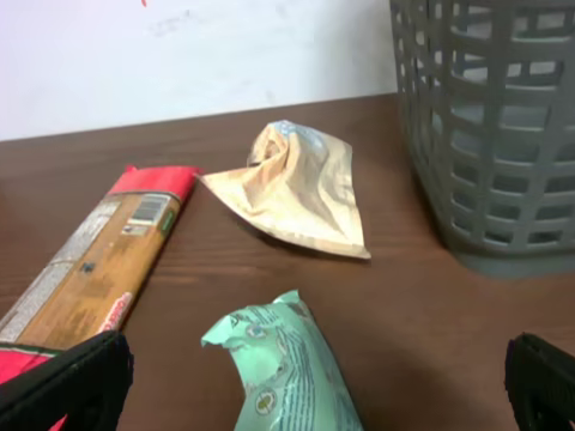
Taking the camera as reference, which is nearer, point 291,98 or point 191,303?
point 191,303

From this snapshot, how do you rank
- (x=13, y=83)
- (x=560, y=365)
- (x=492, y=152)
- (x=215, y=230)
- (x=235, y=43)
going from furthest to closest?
(x=13, y=83), (x=235, y=43), (x=215, y=230), (x=492, y=152), (x=560, y=365)

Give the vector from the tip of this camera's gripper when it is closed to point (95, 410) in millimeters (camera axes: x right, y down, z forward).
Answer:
(-48, 9, -7)

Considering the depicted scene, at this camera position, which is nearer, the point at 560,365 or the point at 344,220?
the point at 560,365

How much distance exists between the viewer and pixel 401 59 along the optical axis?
331mm

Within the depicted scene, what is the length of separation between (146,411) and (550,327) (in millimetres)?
276

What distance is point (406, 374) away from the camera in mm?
246

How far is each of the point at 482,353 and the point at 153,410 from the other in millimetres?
218

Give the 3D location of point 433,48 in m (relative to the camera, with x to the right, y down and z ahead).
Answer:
(0.089, -0.102, 0.230)

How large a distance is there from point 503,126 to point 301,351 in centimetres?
16.6

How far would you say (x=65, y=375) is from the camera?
0.077m

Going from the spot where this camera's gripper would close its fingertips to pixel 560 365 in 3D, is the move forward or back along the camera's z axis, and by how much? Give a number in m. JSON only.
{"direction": "back", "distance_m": 0.025}

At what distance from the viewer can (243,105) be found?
2.031 feet

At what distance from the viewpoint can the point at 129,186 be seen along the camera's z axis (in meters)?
0.427

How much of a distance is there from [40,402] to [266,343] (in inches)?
6.66

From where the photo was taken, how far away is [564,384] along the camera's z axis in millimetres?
67

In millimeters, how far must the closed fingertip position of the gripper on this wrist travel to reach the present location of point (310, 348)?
136

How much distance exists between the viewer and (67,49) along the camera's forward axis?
57.4 centimetres

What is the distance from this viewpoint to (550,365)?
0.072 metres

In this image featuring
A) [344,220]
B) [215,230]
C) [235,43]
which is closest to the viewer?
[344,220]

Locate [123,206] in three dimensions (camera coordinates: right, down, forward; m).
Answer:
(-0.162, -0.009, 0.399)

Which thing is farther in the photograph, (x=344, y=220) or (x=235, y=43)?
(x=235, y=43)

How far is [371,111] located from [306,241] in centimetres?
30.1

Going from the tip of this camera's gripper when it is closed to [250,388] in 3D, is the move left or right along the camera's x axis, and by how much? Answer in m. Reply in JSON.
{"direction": "left", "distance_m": 0.026}

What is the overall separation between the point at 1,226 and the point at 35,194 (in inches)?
2.42

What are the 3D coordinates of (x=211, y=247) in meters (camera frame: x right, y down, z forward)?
(-0.071, 0.030, 0.375)

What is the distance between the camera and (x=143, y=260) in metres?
0.351
